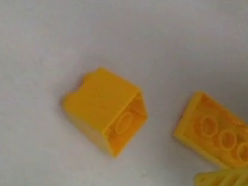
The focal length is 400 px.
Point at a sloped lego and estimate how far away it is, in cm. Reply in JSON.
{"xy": [104, 109], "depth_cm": 20.1}
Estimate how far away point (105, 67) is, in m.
0.233
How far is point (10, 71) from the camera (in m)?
0.211
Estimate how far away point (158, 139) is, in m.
0.241
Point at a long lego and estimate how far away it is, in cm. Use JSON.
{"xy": [224, 129], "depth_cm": 25.1}
